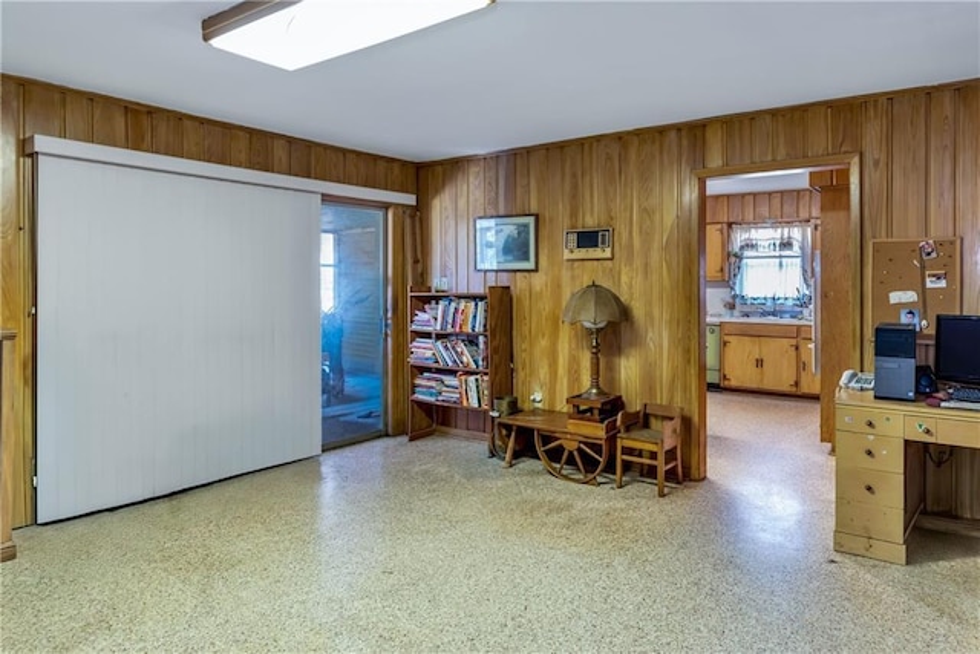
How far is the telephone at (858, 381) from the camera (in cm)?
339.6
